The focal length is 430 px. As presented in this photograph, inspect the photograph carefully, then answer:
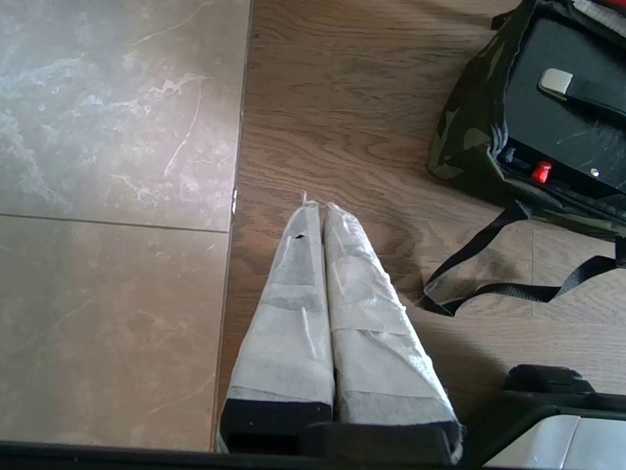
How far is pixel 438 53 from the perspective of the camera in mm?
659

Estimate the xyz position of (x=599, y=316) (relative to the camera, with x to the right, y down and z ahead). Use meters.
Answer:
(0.406, 0.115, 0.631)

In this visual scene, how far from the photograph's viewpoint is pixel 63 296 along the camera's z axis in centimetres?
57.3

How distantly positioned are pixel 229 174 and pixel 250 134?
6.7 cm

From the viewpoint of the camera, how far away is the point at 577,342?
625 millimetres

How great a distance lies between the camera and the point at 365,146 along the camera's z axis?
2.085 feet

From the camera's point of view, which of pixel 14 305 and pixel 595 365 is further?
pixel 595 365

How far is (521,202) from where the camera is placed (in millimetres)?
525

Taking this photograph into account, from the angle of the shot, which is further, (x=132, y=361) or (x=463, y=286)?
(x=463, y=286)

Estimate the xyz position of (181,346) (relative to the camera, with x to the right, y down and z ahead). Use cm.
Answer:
(-18.1, 15.4, 57.6)

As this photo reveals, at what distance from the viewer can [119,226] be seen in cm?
59.0

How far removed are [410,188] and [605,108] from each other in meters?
0.239

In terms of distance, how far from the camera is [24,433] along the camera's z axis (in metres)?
0.550

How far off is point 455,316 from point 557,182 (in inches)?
8.69

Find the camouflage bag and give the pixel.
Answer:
[465,133]

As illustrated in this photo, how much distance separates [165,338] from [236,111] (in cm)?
34.2

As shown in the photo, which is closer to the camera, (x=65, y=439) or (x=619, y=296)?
(x=65, y=439)

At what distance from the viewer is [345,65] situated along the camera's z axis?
64.7 centimetres
